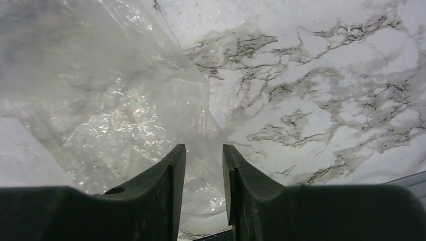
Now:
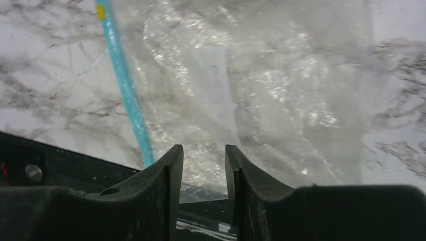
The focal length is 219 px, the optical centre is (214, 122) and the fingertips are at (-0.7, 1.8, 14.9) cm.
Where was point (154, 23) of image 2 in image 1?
out of view
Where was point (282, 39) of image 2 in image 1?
[90, 77]
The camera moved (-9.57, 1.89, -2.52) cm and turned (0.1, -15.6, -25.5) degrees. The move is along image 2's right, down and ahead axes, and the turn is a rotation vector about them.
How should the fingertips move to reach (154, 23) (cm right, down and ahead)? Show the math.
In image 1: out of view, so can't triangulate
Estimated depth ~ 23.9 cm
Right of the camera = (x - centre x) * depth / focal length = (154 - 214) * 23.9 / 219 = -6.5 cm
Down from the camera = (y - centre y) * depth / focal length = (23 - 122) * 23.9 / 219 = -10.8 cm
From the fingertips = (right, down, depth) - fingertips = (-6.5, -10.8, 23.9) - (-0.7, 1.8, 14.9) = (-5.8, -12.6, 9.0) cm
If I closed now, would that point be between the fingertips? no
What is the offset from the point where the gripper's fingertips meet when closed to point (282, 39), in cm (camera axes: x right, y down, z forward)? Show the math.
In image 1: (90, 77)
Lens distortion: small
Without the rotation = (90, 77) rotated by (-0.1, 15.6, 25.5) degrees = (185, 49)
Parallax in x = 185 - 282 = -97 px
Pixels from centre = 185 - 214 = -29 px
Depth = (focal length * move right - pixels from centre * move ahead) / parallax = (219 * (-9.57) - (-29) * (-2.52)) / (-97) = (-2095.83 - 73.08) / (-97) = -2168.91 / (-97) = 22.4 cm
Right of the camera = (x - centre x) * depth / focal length = (282 - 214) * 22.4 / 219 = 7.0 cm
Down from the camera = (y - centre y) * depth / focal length = (39 - 122) * 22.4 / 219 = -8.5 cm
From the fingertips = (right, down, depth) - fingertips = (7.0, -8.5, 22.4) - (-0.7, 1.8, 14.9) = (7.7, -10.3, 7.5) cm
If I closed now, would that point be between the fingertips? no
